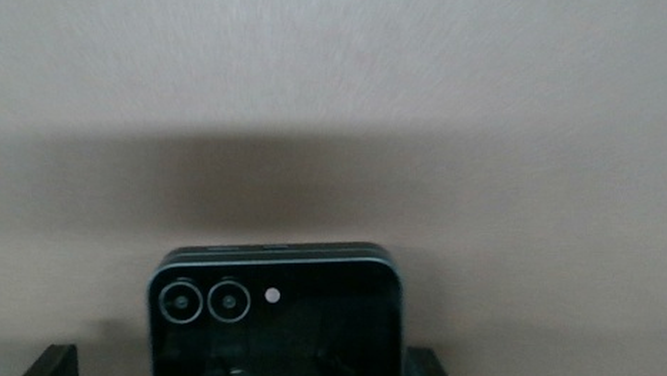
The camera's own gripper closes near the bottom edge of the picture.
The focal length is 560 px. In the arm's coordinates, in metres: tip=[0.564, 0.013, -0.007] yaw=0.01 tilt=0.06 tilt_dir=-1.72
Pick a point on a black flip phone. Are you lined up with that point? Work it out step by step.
Black flip phone: at (276, 366)
Going straight down, the gripper lands at: (242, 360)
Gap right in the picture ≈ 0.011 m
Gap up in the picture ≈ 0.010 m
Picture right, in the arm's axes = (cos(yaw), sin(yaw)) = (cos(0.01), sin(0.01)) = (1.000, 0.010)
Picture up, in the arm's axes = (-sin(yaw), cos(yaw)) = (-0.010, 1.000)
Move = gap right × picture right + gap up × picture up = 0.011 × (1.000, 0.010) + 0.010 × (-0.010, 1.000) = (0.011, 0.010) m
Target = tip + move = (0.564, 0.013) + (0.011, 0.010) = (0.575, 0.023) m
Length of the move = √(0.011² + 0.010²) = 0.015 m
Lined up (within 0.02 m)? 0.015 < 0.02, so yes
